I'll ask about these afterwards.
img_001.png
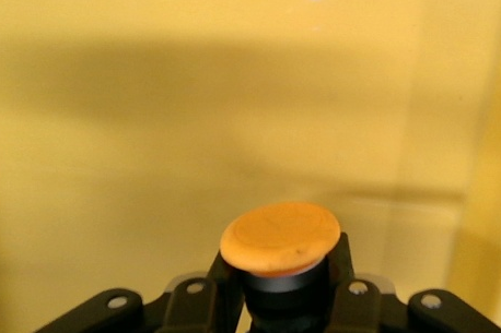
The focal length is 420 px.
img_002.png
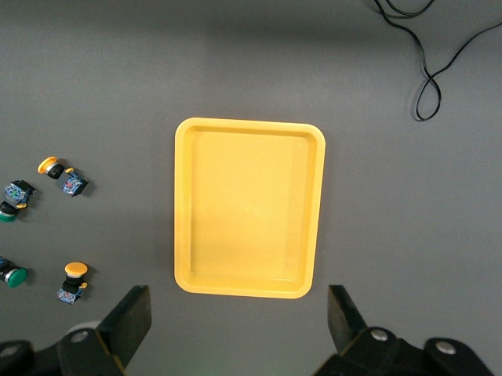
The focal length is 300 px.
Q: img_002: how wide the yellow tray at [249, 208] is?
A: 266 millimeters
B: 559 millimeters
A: A
